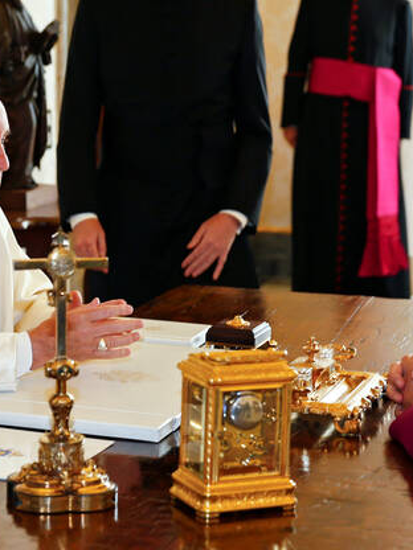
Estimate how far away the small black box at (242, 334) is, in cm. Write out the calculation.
Opposite edges: (206, 332), (272, 332)
Actual size ≈ 14.7 cm
Size in the image = 272 - 206 = 66 px
Focal length ≈ 1170 px
Distance = focal length * actual size / size in the image = 1170 * 14.7 / 66 = 260.6 cm
